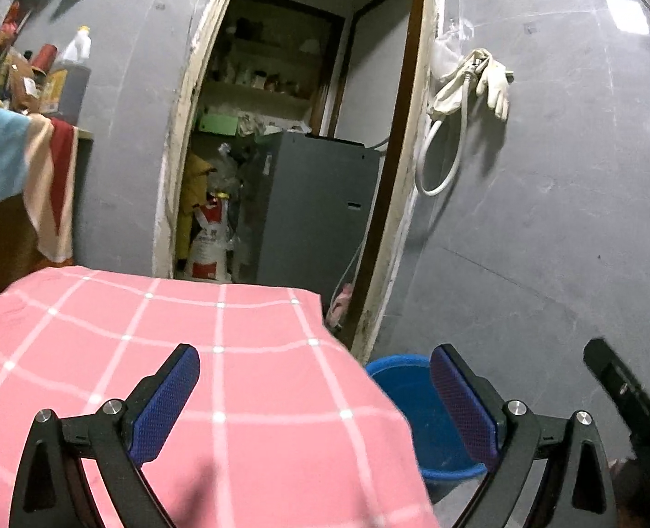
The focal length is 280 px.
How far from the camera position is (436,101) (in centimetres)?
68.6

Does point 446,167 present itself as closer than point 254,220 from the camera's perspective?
Yes

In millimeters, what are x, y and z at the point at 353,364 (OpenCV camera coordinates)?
(31, 109, 295)

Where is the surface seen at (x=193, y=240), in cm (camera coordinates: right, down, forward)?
(-77.1, -13.9, 153.6)

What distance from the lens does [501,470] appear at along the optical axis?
0.143 ft

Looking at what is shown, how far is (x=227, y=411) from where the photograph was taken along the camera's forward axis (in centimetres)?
19.5

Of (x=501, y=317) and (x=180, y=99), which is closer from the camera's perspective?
(x=180, y=99)

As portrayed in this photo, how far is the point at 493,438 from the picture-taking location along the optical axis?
5.9cm

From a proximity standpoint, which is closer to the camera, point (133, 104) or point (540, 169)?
point (133, 104)

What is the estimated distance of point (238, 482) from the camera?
0.137m

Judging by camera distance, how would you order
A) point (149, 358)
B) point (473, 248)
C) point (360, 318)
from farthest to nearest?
point (360, 318) → point (473, 248) → point (149, 358)

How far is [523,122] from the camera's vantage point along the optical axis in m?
0.585

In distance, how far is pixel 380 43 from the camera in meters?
1.270

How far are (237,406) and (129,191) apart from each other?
62.0cm

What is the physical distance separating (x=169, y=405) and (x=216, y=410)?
0.136 meters

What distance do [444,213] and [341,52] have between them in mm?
1604

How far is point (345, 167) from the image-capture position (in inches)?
46.41

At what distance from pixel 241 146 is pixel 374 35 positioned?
3.652ft

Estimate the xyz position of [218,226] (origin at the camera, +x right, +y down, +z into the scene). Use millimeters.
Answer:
(-613, -215, 1538)

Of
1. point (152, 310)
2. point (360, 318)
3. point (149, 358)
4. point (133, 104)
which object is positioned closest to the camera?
point (149, 358)

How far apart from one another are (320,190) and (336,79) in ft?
3.818

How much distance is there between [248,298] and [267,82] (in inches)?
73.71

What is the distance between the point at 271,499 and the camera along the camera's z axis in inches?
5.22
